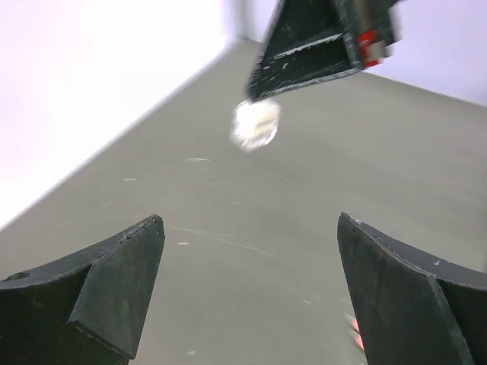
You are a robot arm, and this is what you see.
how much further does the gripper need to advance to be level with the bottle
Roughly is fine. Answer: 10 centimetres
